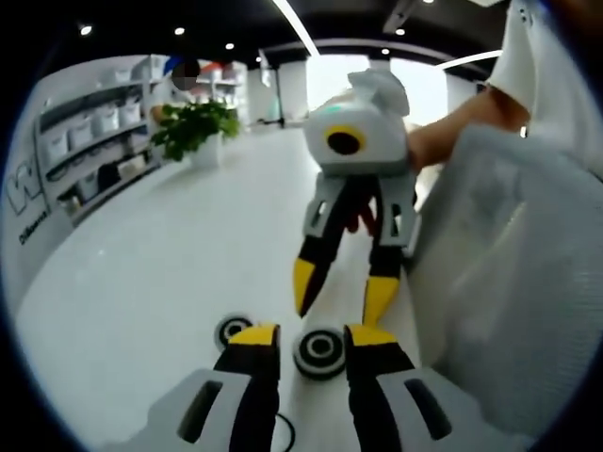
The spot at pixel 342,112 appears at a camera distance of 110 mm.
The depth of the spot at pixel 318,127 is 121 mm.
Of the spot at pixel 350,176 and the spot at pixel 434,137, the camera is farther from the spot at pixel 434,137.
The image puts the spot at pixel 211,303 at a depth of 185 mm.
The spot at pixel 341,369 lies at roughly 120 mm from the camera.
